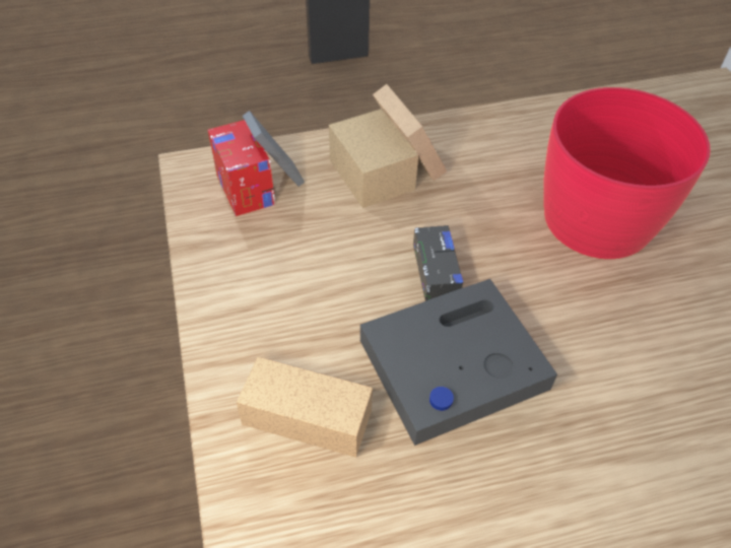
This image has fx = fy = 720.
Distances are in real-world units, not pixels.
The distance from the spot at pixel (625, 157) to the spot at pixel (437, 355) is 44.7 cm.
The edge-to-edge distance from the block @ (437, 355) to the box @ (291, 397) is 2.6 cm.
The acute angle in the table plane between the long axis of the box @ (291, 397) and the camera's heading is 75°.
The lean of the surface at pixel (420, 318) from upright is 90°.
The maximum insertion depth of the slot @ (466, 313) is 2.4 cm.
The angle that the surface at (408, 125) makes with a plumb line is 63°.
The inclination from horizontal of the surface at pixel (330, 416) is 0°.
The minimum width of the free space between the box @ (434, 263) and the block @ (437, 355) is 0.9 cm.
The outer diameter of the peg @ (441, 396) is 2.6 cm.
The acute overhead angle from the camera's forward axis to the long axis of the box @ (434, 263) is 8°.
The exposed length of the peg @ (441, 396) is 0.8 cm.
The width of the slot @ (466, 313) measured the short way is 2.0 cm.
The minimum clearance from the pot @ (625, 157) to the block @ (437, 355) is 14.0 cm.
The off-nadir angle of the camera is 39°.
